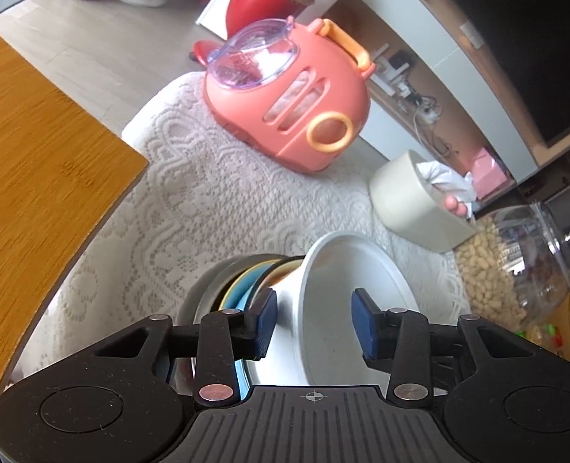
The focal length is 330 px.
Assess if point [238, 431] is at a larger distance from the camera than point [402, 96]. (Y/N) N
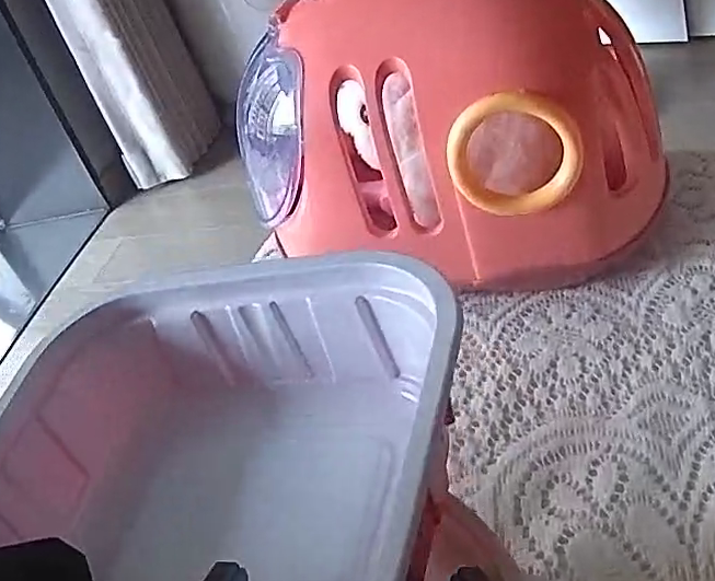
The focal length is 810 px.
Assess if point [8, 421] is at a larger distance from the camera than point [140, 62]. (Y/N) N
